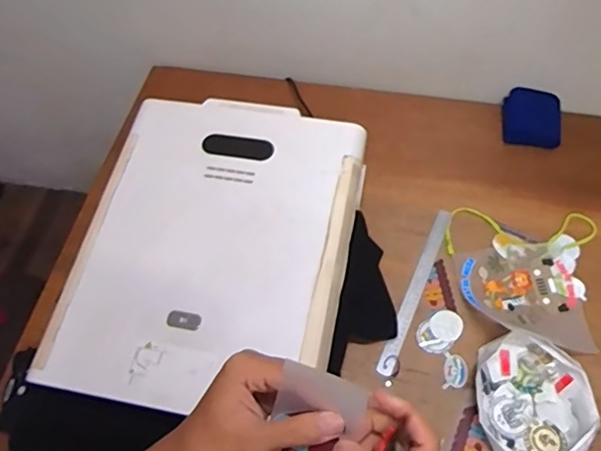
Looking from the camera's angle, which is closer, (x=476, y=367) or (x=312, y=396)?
(x=312, y=396)

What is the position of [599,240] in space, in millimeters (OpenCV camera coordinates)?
(548, 28, 933)

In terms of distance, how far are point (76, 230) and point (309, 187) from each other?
488 mm

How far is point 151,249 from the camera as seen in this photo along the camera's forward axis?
2.546 feet

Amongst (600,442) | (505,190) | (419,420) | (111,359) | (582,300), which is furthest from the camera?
(505,190)

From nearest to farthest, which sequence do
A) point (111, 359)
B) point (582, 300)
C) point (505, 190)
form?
point (111, 359)
point (582, 300)
point (505, 190)

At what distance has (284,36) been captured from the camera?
1.137 meters

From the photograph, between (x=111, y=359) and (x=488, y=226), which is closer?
(x=111, y=359)

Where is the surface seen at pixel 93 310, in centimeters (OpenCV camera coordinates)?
(-30.1, 12.4, 73.8)

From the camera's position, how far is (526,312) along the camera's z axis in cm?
86.8

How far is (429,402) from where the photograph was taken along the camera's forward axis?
2.668ft

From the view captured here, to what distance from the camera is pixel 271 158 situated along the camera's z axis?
0.840 m

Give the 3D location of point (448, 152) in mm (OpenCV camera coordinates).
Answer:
(303, -149, 1041)

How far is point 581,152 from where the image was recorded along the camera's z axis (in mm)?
1015

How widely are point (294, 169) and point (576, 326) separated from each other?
54.2cm

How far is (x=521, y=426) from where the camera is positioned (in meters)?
0.773

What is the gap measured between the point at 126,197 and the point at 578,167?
850 millimetres

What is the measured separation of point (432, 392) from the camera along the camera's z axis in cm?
81.9

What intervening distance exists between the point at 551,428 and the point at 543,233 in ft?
1.137

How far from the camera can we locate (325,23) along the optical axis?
108.0 centimetres

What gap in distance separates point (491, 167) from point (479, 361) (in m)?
0.406

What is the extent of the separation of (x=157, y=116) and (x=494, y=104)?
71.1 centimetres

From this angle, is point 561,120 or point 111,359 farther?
point 561,120
